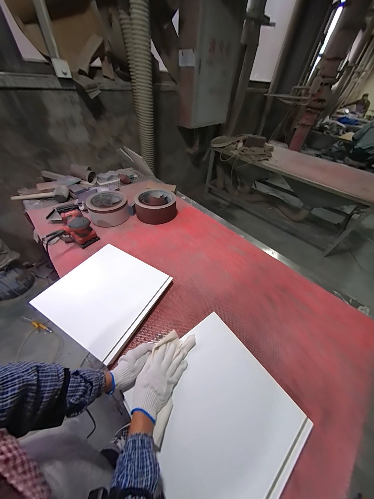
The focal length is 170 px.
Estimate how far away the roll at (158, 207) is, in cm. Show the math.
Endpoints: (134, 207), (176, 207)
Actual span ~ 27.3 cm
Span in the image = 176 - 134 = 42 px
Depth = focal length * actual span / span in the image = 170 * 27.3 / 42 = 110.5 cm
